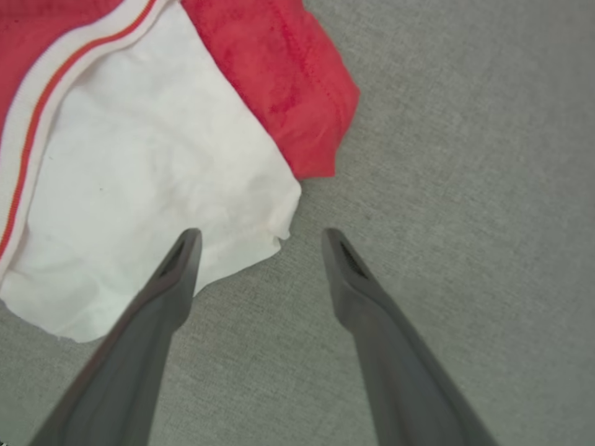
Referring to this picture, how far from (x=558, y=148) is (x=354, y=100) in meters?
0.131

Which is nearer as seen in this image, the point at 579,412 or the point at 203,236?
the point at 203,236

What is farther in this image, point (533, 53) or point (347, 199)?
point (533, 53)

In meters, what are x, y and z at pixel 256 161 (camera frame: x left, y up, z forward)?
(0.018, 0.026, 0.127)

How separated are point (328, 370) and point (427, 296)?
6.6 centimetres

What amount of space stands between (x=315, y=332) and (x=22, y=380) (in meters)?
0.162

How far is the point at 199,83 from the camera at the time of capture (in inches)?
4.97

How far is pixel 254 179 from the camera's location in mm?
128

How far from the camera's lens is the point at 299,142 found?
13.3 cm

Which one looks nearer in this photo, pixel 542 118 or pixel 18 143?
pixel 18 143

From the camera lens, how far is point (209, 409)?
0.156 m

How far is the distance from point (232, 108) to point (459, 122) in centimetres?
12.2

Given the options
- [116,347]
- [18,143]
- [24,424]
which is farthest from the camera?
[24,424]

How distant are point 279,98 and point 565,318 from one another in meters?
0.207

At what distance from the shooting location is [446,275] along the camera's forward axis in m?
0.173

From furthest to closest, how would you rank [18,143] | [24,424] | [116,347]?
[24,424] → [18,143] → [116,347]

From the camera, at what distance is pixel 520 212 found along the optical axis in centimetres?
18.1

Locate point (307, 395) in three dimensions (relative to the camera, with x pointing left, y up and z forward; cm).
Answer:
(-0.5, -9.2, 16.2)

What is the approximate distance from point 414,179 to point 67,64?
6.58 inches

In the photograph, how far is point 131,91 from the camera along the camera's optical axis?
117 millimetres

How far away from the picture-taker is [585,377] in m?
0.196

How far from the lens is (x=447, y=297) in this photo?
174mm

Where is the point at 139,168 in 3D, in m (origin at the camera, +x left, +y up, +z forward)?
(0.065, 0.023, 0.117)
